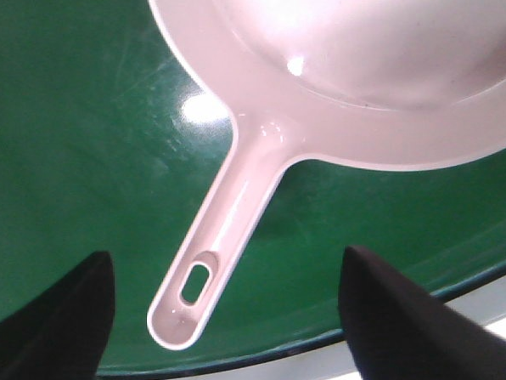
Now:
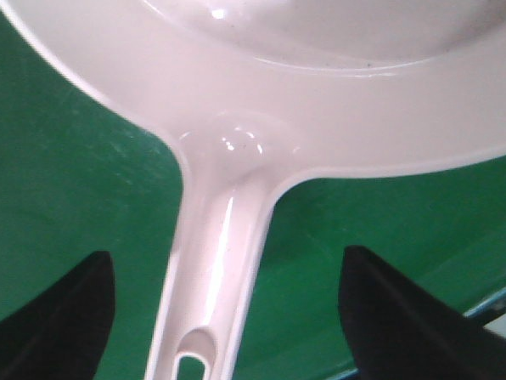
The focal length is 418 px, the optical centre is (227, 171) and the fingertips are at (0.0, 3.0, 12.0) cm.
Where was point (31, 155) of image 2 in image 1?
[107, 112]
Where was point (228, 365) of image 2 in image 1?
[222, 282]
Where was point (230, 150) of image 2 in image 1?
[263, 135]
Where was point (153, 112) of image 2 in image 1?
[224, 95]
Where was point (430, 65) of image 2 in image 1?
[403, 113]
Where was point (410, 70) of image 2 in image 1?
[390, 114]
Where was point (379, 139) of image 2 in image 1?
[359, 145]
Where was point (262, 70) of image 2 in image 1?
[296, 90]
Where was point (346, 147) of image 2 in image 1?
[338, 145]
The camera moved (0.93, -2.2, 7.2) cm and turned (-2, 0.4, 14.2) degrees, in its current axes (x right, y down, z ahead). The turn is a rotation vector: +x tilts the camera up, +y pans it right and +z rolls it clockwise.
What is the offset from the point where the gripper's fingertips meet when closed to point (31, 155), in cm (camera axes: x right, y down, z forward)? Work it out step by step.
Same point in image 1: (107, 112)
Lens distortion: small
Corrected for the turn = (107, 112) rotated by (2, -0.4, -14.2) degrees = (91, 129)
Disparity in x = 91 − 31 = 60 px
Pixels from centre = 91 − 227 = -136 px
Depth = (focal length × move right − pixels from centre × move ahead) / disparity = (418 × 0.93 − (-136) × 7.2) / 60 = (388.74 − (-979.2)) / 60 = 1367.94 / 60 = 22.8 cm
Right of the camera = (x − centre x) × depth / focal length = (31 − 227) × 22.8 / 418 = -10.7 cm
Down from the camera = (y − centre y) × depth / focal length = (155 − 171) × 22.8 / 418 = -0.9 cm
Offset = (right, down, depth) − fingertips = (-10.7, -0.9, 22.8) − (0.0, 3.0, 12.0) = (-10.7, -3.9, 10.8) cm
Between the fingers? no
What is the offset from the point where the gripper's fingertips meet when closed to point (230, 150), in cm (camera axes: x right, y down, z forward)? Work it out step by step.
Same point in image 1: (263, 135)
Lens distortion: small
Corrected for the turn = (263, 135) rotated by (2, -0.4, -14.2) degrees = (248, 113)
Disparity in y = 113 − 150 = -37 px
Pixels from centre = 113 − 171 = -58 px
Depth = (focal length × move down − pixels from centre × move ahead) / disparity = (418 × (-2.2) − (-58) × 7.2) / (-37) = (-919.6 − (-417.6)) / (-37) = -502 / (-37) = 13.6 cm
Right of the camera = (x − centre x) × depth / focal length = (230 − 227) × 13.6 / 418 = 0.1 cm
Down from the camera = (y − centre y) × depth / focal length = (150 − 171) × 13.6 / 418 = -0.7 cm
Offset = (right, down, depth) − fingertips = (0.1, -0.7, 13.6) − (0.0, 3.0, 12.0) = (0.1, -3.7, 1.6) cm
Between the fingers? no
